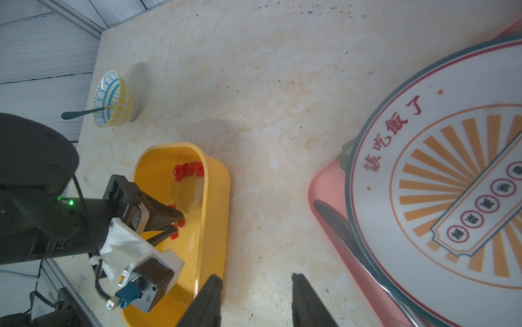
**Identify whether the knife @ (333,220) is left or right of the gripper in the image.**
Should be right.

**Please give the three-axis offset from the jaws to the printed round plate @ (438,170). In cm, please.**
Looks like 15.2 centimeters right, 2.1 centimeters up and 7.8 centimeters forward.

**How far does the yellow storage box @ (215,197) lie from the point of view of this shot, in cm?**
Its depth is about 22.7 centimeters.

**My fingers vs the pink tray @ (325,181): how far apart, left to right, in cm?**
Roughly 7.6 centimeters right for the pink tray @ (325,181).

**Looking at the image, is the yellow storage box @ (215,197) situated on the gripper's left or right?**
Looks like left.

